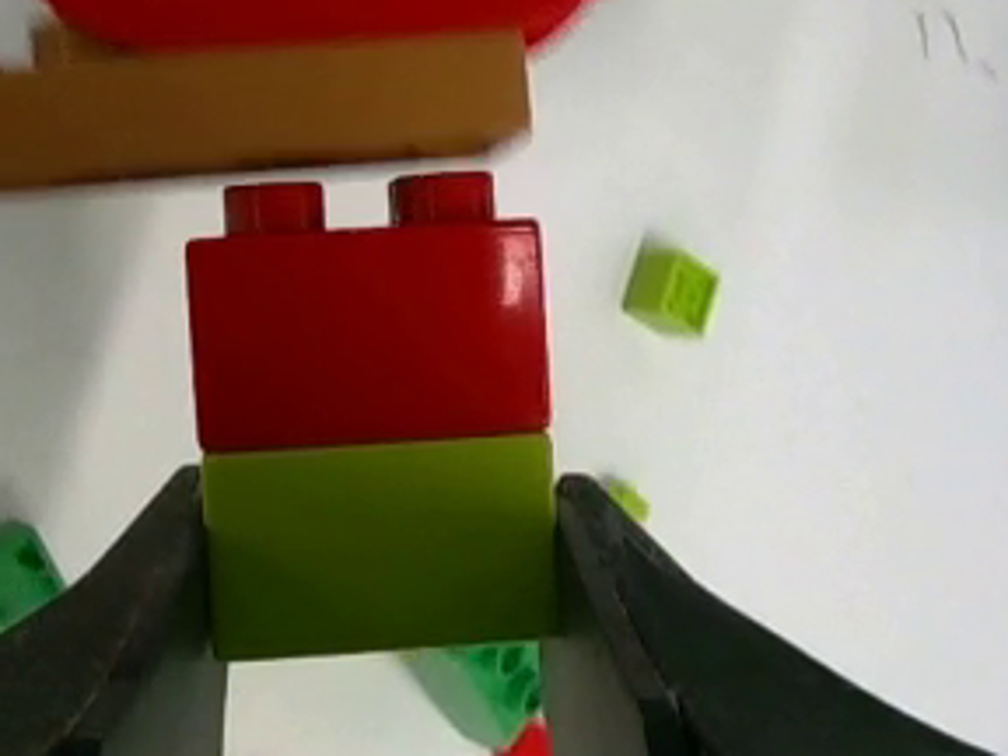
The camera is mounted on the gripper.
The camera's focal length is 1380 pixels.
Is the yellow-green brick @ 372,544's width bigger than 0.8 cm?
Yes.

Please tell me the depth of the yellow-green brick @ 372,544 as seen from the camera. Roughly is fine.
12 cm.

